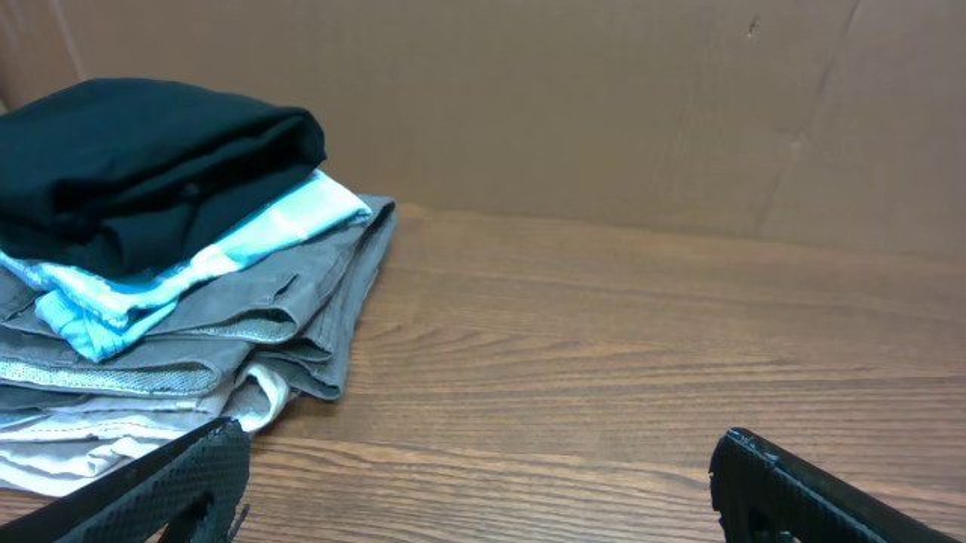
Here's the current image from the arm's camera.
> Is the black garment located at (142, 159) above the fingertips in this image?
Yes.
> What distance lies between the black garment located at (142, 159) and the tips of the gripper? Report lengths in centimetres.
About 28.9 cm straight-line.
